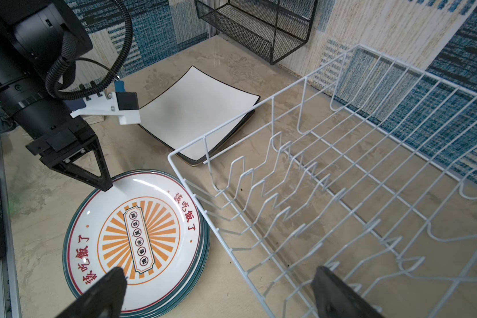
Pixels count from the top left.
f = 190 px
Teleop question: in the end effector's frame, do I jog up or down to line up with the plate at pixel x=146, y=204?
down

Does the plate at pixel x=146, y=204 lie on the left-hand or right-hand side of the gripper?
left

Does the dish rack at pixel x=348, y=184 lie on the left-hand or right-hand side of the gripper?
right

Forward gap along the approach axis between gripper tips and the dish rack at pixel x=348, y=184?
~24.7 cm

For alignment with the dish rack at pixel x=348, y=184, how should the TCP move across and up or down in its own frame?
right: 24.3 cm, down: 9.8 cm

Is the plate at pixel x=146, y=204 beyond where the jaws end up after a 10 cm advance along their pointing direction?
yes

